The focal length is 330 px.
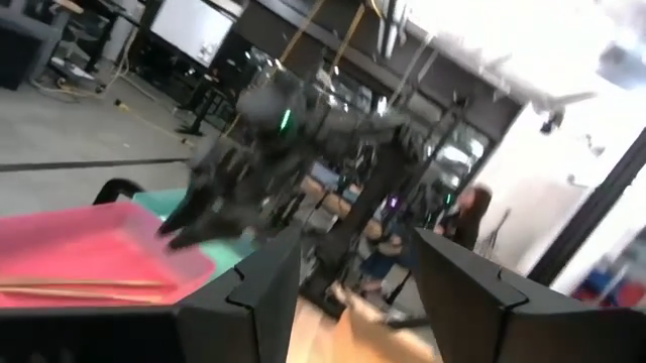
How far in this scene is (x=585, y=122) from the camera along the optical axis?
388.9cm

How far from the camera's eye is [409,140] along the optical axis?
63.4cm

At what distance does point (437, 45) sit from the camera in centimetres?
447.8

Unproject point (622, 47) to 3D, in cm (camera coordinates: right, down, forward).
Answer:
(223.2, -103.2, 244.3)

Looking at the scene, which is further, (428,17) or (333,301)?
(428,17)

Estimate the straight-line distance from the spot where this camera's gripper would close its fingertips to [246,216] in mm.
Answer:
295

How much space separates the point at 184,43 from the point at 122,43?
32.26 inches

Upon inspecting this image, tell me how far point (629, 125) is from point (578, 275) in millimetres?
1819

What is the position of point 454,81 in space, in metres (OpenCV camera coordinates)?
(1.837, -1.482, 4.659)

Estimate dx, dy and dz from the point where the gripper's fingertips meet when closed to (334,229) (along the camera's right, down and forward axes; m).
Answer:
(0.008, 0.081, 0.620)

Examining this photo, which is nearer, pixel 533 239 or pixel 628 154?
pixel 628 154

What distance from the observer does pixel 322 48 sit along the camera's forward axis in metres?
4.45

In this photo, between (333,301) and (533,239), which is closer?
(333,301)

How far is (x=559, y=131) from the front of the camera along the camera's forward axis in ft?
14.19

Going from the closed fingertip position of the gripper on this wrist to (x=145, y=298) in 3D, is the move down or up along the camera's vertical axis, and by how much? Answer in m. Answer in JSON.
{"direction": "down", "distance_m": 0.143}

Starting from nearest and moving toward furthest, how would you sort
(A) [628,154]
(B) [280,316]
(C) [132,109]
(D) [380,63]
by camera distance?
(B) [280,316] < (A) [628,154] < (C) [132,109] < (D) [380,63]

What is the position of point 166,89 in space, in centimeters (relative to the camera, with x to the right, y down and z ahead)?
(-240.5, -143.1, 487.1)

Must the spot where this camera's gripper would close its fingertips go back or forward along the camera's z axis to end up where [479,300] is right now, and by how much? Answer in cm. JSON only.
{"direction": "back", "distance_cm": 4.2}

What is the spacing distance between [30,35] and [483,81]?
5086 millimetres

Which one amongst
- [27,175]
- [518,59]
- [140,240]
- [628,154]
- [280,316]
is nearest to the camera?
[280,316]

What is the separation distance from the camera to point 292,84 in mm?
407

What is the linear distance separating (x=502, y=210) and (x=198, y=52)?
4.69m

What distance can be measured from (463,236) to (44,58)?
399.0cm

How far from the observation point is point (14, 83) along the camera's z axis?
2698 mm

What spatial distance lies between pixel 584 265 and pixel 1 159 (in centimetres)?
555.0

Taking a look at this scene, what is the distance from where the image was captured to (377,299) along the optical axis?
2.73 meters

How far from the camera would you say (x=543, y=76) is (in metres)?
3.75
